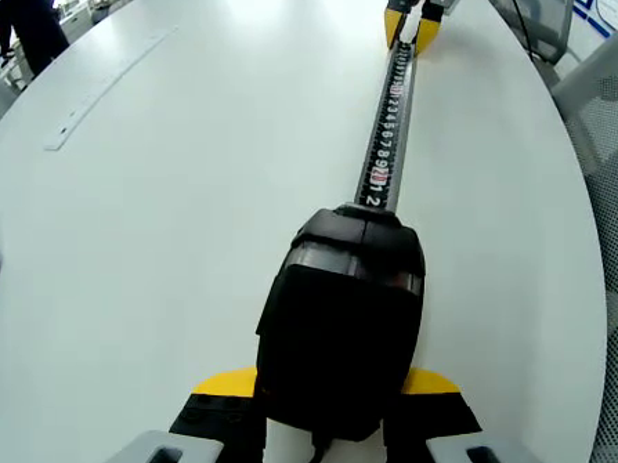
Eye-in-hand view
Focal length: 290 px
Seen from the camera, which is farther off, the spot at pixel (x=235, y=191) or the spot at pixel (x=191, y=6)?
A. the spot at pixel (x=235, y=191)
B. the spot at pixel (x=191, y=6)
Answer: B
Seen from the camera, which is farther off, the spot at pixel (x=311, y=93) or the spot at pixel (x=208, y=295)?
A. the spot at pixel (x=208, y=295)
B. the spot at pixel (x=311, y=93)
Answer: B
Seen from the camera, which is farther off, the spot at pixel (x=197, y=360) or the spot at pixel (x=275, y=152)?
A. the spot at pixel (x=197, y=360)
B. the spot at pixel (x=275, y=152)
Answer: B
Between the spot at pixel (x=191, y=6) and the spot at pixel (x=275, y=152), how far is it?
A. 0.561 m
B. 0.322 m
C. 0.976 m
Answer: A
How far is the spot at pixel (x=517, y=430) from where the picture was taken?
A. 0.189 m
B. 0.316 m
C. 0.113 m
Answer: C
What's the spatial distance between the spot at pixel (x=197, y=360) and the spot at pixel (x=235, y=191)?
A. 0.037 m
B. 0.065 m
C. 0.116 m
Answer: C
